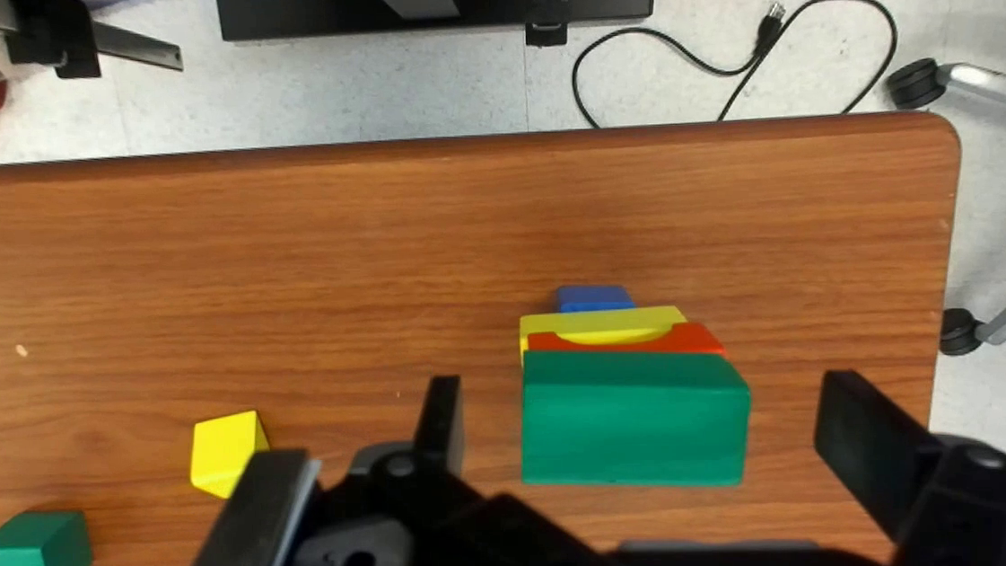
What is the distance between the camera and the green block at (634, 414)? Around 18.2cm.
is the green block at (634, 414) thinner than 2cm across No.
